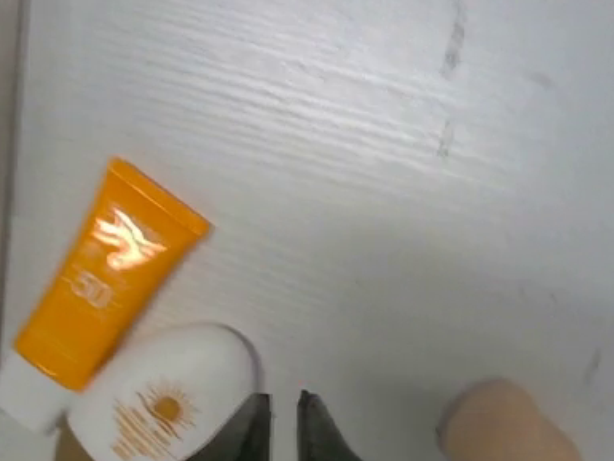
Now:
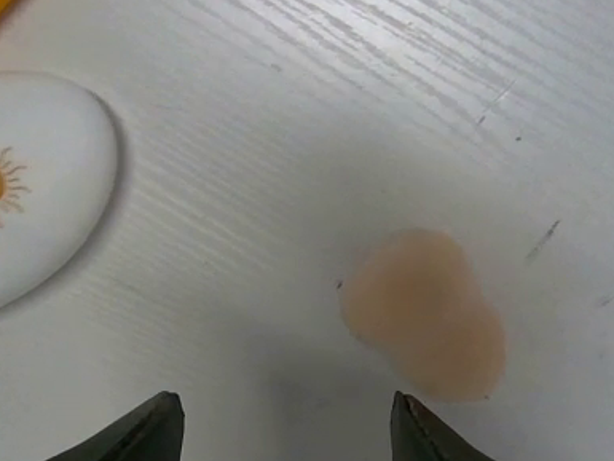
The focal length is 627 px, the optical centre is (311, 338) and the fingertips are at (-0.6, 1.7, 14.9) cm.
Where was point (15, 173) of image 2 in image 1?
[187, 400]
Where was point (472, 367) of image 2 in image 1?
out of view
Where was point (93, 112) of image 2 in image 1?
[232, 341]
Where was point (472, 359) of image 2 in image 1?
out of view
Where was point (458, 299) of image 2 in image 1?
[535, 434]
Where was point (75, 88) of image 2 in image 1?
[217, 327]
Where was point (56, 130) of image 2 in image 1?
[211, 363]
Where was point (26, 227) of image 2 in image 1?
[198, 436]
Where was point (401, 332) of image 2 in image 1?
out of view
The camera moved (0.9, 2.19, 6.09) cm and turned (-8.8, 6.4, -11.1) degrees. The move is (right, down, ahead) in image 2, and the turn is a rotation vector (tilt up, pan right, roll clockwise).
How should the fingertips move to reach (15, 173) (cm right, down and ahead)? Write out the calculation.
Same point in image 1: (187, 400)
Lens distortion: small
With the camera's turn undone = (187, 400) rotated by (8.8, -6.4, 11.1) degrees = (112, 272)
Shift in y = 272 - 173 = 99 px
Pixels from centre = 272 - 338 = -66 px
Depth = (focal length × move down - pixels from centre × move ahead) / shift = (627 × 2.19 - (-66) × 6.09) / 99 = (1373.13 - (-401.94)) / 99 = 1775.07 / 99 = 17.9 cm
Right of the camera ≈ -8.6 cm
Down from the camera ≈ -4.8 cm
Offset = (right, down, depth) - fingertips = (-8.6, -4.8, 17.9) - (-0.6, 1.7, 14.9) = (-8.0, -6.5, 3.0) cm
Is that point where the fingertips would close? no
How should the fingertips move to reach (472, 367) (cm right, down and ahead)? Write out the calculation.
Same point in image 1: out of view, so can't triangulate
Depth ≈ 17.8 cm
Right of the camera = (x - centre x) × depth / focal length = (472 - 311) × 17.8 / 627 = 4.6 cm
Down from the camera = (y - centre y) × depth / focal length = (367 - 338) × 17.8 / 627 = 0.8 cm
Offset = (right, down, depth) - fingertips = (4.6, 0.8, 17.8) - (-0.6, 1.7, 14.9) = (5.2, -0.9, 2.9) cm
Is that point where the fingertips would close? no
